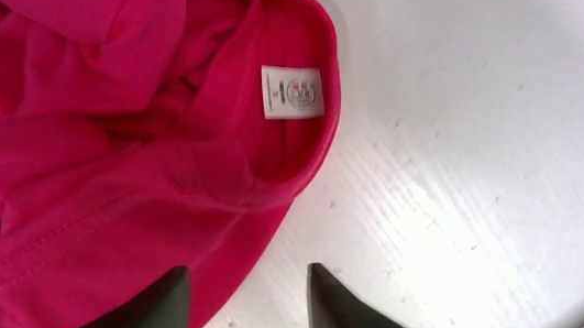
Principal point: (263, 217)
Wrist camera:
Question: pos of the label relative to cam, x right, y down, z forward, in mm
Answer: 14, -62, 213

